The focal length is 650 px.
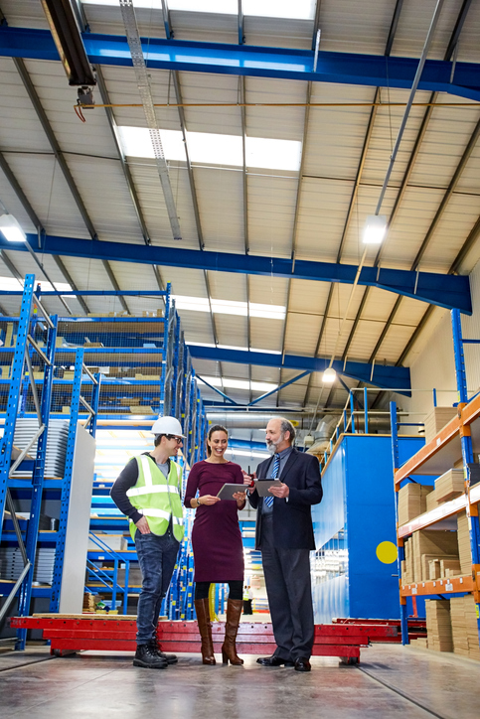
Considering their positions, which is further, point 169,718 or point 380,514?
point 380,514

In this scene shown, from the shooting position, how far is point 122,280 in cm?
1914

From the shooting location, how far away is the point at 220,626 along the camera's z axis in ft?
18.1

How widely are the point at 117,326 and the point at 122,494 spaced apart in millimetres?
8454

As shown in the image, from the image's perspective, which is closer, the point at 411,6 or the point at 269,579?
the point at 269,579

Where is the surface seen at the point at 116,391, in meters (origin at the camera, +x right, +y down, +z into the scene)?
(-2.33, 0.61, 12.27)

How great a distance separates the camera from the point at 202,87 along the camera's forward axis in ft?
37.6

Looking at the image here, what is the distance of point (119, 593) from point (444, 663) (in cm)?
919

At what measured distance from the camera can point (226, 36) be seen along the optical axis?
10.3m

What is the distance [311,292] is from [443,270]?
3.61 meters

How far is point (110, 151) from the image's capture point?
13.5 meters

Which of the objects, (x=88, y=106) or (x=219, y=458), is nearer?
(x=219, y=458)

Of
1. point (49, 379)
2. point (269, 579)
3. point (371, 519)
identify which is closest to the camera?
point (269, 579)

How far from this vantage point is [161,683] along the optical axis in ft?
12.1

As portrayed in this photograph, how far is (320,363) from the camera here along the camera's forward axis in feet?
70.8

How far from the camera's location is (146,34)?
34.4 ft

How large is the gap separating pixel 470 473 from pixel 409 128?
745 centimetres

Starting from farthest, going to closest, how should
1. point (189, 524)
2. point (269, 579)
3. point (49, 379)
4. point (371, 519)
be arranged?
point (189, 524)
point (371, 519)
point (49, 379)
point (269, 579)

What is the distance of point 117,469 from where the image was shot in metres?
13.5

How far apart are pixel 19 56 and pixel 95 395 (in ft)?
18.0

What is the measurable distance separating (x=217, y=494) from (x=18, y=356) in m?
2.46

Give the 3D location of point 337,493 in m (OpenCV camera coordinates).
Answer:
(2.21, 3.04, 14.72)

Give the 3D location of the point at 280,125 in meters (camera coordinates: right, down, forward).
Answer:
(0.75, -4.30, 11.90)
